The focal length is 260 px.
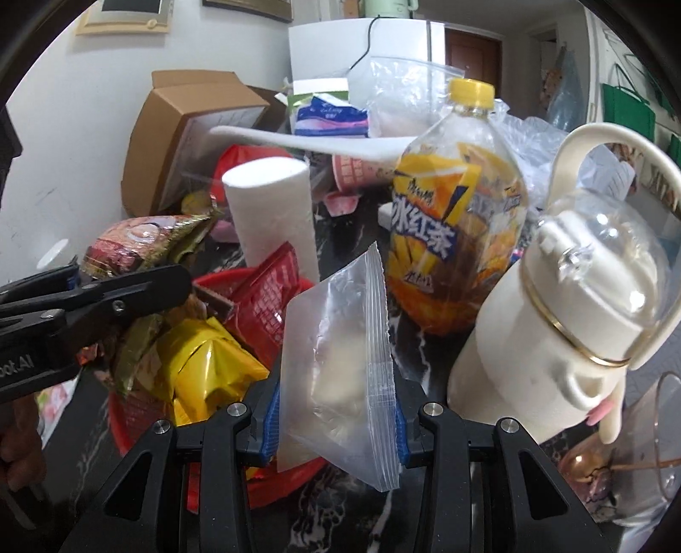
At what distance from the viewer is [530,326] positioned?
0.277ft

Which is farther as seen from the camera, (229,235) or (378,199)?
(378,199)

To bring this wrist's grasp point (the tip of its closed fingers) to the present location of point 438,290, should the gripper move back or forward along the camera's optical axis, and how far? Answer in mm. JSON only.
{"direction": "forward", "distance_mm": 51}

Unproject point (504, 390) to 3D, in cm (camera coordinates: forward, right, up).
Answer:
(9.7, 7.9, -4.7)

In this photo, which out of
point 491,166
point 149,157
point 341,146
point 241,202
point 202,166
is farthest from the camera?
point 202,166

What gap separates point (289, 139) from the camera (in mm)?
256

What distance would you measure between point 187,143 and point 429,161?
13.38 inches

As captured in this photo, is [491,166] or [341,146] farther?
[341,146]

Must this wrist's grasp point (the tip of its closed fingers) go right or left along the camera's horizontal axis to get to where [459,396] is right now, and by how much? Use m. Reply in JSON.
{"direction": "right", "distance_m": 0.079}

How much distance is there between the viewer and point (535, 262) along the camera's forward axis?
0.272 ft

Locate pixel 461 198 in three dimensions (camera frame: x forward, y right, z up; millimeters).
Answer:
(130, 72, 52)

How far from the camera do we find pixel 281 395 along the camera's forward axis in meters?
0.086

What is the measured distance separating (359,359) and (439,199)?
111mm

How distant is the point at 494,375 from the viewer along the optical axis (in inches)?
4.08

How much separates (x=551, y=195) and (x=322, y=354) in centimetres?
13.4

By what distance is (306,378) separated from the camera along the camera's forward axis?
0.304ft

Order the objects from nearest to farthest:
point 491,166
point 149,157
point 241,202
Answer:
point 491,166
point 241,202
point 149,157

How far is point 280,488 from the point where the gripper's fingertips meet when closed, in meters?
0.070

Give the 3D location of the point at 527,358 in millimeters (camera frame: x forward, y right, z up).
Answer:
(85, 80, -28)

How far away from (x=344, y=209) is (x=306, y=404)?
1.062 feet

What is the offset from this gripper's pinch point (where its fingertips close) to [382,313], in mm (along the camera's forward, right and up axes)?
(-32, 17, 28)

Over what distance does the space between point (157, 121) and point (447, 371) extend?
448 millimetres

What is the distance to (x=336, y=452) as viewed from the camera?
76mm

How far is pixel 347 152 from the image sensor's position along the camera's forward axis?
230 mm

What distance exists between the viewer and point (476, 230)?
136 mm

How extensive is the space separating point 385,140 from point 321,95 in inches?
6.41

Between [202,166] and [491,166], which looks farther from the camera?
[202,166]
